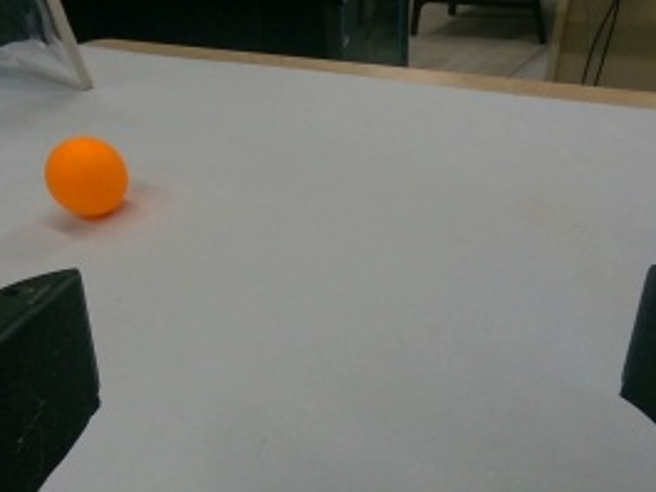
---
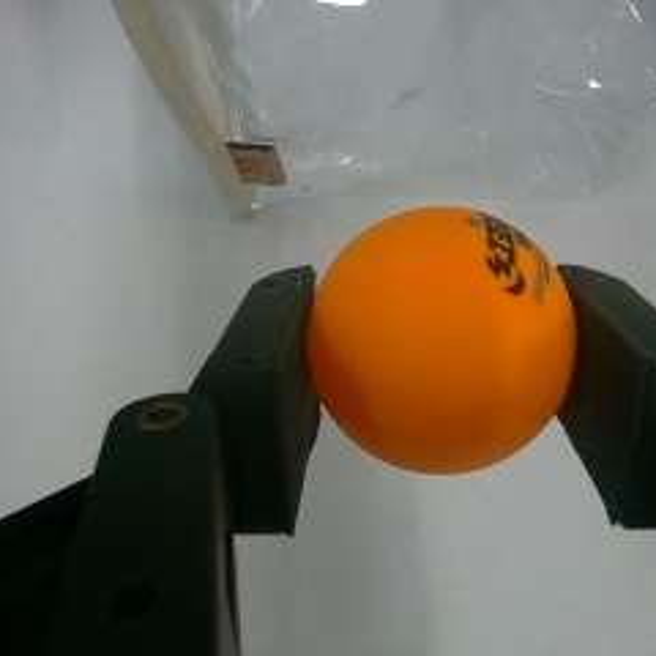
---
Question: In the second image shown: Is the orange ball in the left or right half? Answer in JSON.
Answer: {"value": "right"}

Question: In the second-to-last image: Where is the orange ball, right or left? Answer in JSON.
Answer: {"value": "left"}

